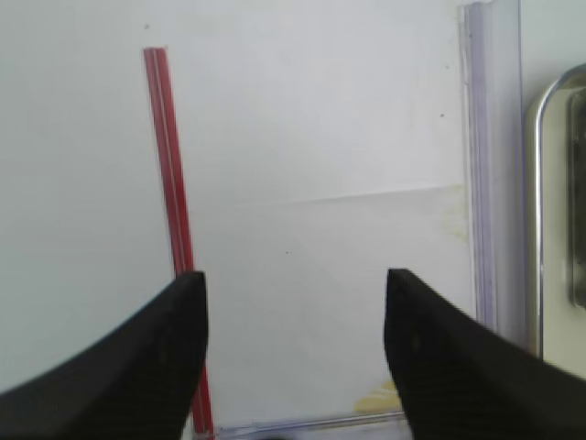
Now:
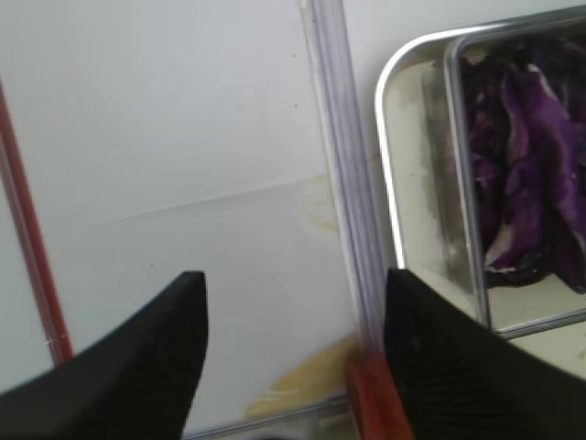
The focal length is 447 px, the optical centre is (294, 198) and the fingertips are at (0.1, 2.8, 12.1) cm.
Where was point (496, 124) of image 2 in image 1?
out of view
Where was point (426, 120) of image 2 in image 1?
[567, 144]
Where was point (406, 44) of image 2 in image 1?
[569, 65]
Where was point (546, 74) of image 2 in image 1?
out of view
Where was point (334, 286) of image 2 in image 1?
[457, 294]
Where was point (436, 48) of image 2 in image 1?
out of view
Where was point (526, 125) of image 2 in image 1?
out of view
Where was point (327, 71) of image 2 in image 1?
[476, 86]
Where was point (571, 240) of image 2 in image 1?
out of view
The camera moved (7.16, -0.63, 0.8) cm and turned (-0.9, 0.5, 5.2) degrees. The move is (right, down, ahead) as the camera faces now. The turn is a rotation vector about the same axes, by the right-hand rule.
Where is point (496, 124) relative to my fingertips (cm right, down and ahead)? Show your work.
In image 1: out of view, so can't triangulate
Depth by eye ≈ 21.6 cm
Right of the camera = (x - centre x) × depth / focal length = (496 - 294) × 21.6 / 447 = 9.8 cm
Down from the camera = (y - centre y) × depth / focal length = (124 - 198) × 21.6 / 447 = -3.6 cm
From the fingertips = (right, down, depth) - fingertips = (9.8, -3.6, 21.6) - (0.1, 2.8, 12.1) = (9.7, -6.4, 9.5) cm
Between the fingers? no
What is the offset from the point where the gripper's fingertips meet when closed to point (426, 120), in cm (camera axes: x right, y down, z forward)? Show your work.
In image 1: (567, 144)
Lens distortion: small
Corrected for the turn = (567, 144) rotated by (0.9, -0.5, -5.2) degrees = (556, 113)
Disparity in x = 556 - 426 = 130 px
Pixels from centre = 556 - 294 = 262 px
Depth = (focal length × move right - pixels from centre × move ahead) / disparity = (447 × 7.16 - 262 × 0.8) / 130 = (3200.52 - 209.6) / 130 = 2990.92 / 130 = 23.0 cm
Right of the camera = (x - centre x) × depth / focal length = (426 - 294) × 23.0 / 447 = 6.8 cm
Down from the camera = (y - centre y) × depth / focal length = (120 - 198) × 23.0 / 447 = -4.0 cm
From the fingertips = (right, down, depth) - fingertips = (6.8, -4.0, 23.0) - (0.1, 2.8, 12.1) = (6.7, -6.8, 10.9) cm
Between the fingers? no
